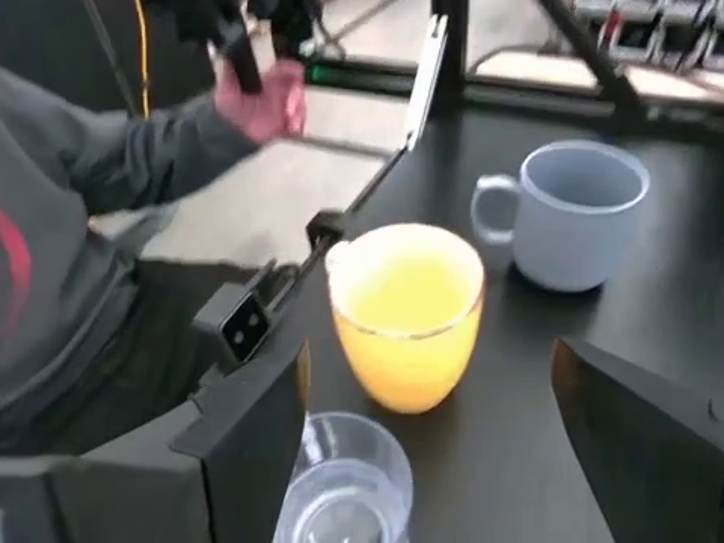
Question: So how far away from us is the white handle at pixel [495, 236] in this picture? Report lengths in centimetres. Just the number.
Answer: 39.7

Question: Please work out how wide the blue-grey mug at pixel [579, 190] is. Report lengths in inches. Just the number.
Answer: 4.6

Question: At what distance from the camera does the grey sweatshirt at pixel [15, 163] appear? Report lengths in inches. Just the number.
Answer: 20.0

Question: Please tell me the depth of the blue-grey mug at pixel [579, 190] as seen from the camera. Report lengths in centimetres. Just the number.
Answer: 37.8

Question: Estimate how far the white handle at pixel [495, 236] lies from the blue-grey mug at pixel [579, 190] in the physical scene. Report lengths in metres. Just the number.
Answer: 0.073

